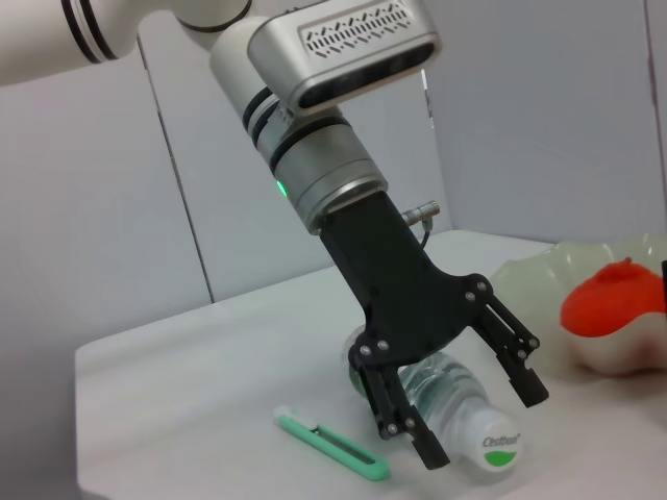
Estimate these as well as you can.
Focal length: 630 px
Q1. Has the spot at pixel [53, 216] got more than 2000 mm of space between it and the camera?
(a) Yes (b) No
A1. b

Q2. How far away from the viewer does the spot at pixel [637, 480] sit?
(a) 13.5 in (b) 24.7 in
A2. a

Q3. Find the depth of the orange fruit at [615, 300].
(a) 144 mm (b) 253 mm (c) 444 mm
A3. c

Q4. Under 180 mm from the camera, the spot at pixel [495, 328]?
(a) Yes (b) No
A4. b

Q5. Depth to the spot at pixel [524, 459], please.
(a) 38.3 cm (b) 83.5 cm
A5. a

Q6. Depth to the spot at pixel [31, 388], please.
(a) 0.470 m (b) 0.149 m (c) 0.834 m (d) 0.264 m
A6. c

